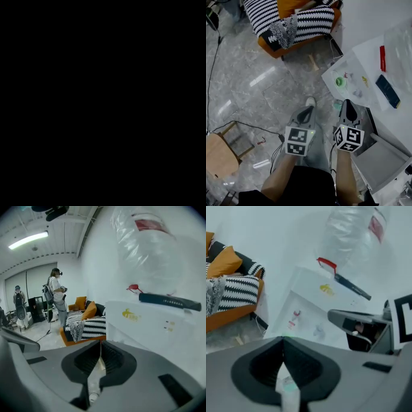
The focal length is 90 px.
Question: What is the true 3D distance from the point at (359, 255) to the point at (297, 336) in cm? Reply in plain English.
Answer: Close to 43.3 centimetres.

Question: How much farther from the viewer is the point at (321, 342) than the point at (356, 244) in cm? Reply in plain English.
Answer: By about 16.8 centimetres.

Question: What's the range from the camera to the point at (298, 273) in cm? Reply in plain English.
Answer: Estimated at 30.6 centimetres.

Question: Does the point at (317, 312) sit beyond the 20 centimetres mark from the camera? True or false?
Answer: True

